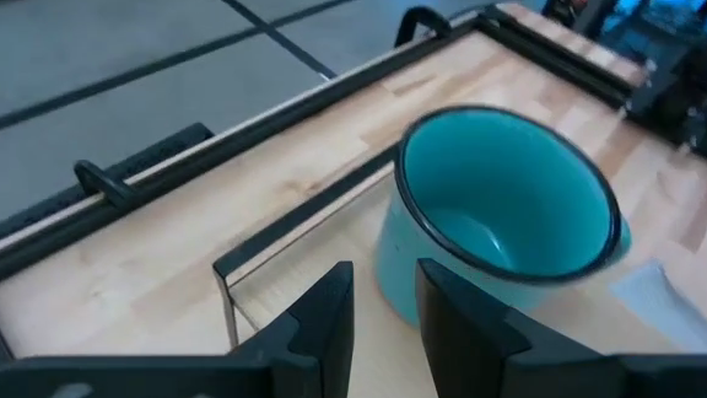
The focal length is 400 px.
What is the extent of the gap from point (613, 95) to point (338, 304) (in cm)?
80.0

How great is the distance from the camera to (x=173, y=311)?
0.369 meters

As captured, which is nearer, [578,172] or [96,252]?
[578,172]

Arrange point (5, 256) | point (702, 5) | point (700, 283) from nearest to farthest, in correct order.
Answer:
1. point (5, 256)
2. point (700, 283)
3. point (702, 5)

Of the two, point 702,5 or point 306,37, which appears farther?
point 702,5

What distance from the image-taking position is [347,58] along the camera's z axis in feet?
7.177

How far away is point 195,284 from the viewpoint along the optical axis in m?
0.389

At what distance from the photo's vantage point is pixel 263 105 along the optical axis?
6.068 ft

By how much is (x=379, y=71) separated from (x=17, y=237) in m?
0.519

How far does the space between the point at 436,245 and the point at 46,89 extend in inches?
83.32

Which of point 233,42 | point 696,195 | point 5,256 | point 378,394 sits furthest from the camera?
point 233,42

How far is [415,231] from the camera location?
180 mm

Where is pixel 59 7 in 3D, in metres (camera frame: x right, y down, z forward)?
(-1.558, -1.011, 2.080)

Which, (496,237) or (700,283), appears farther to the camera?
(700,283)

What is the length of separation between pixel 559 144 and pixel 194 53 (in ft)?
6.991

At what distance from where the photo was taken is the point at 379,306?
247mm

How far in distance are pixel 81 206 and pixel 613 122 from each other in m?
0.779

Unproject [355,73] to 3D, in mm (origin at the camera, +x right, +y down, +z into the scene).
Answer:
(2, -196, 626)

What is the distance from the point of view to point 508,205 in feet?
0.825

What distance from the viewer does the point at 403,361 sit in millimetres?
228

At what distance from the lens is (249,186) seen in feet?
1.557

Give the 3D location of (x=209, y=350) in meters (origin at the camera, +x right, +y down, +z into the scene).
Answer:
(-0.130, 0.137, 0.353)

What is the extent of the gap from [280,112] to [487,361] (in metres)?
0.515
